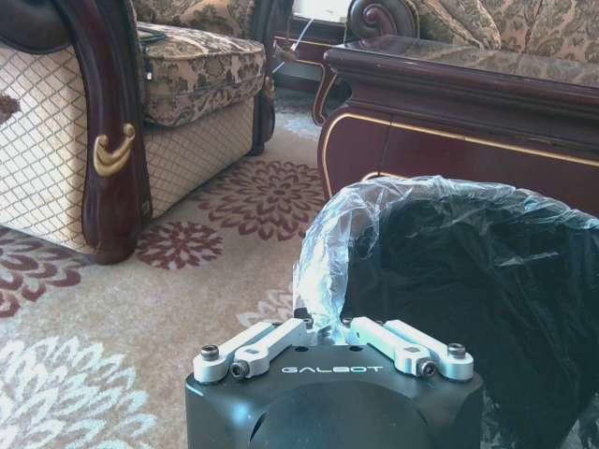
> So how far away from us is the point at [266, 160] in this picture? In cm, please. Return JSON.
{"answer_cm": 147.9}
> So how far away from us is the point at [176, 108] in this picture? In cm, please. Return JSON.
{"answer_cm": 83.7}
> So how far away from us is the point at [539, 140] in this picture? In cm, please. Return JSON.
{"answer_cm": 56.1}
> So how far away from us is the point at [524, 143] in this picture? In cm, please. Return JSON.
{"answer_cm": 56.9}
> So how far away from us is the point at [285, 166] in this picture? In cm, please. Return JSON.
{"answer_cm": 144.7}
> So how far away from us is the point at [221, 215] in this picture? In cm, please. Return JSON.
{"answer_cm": 108.0}
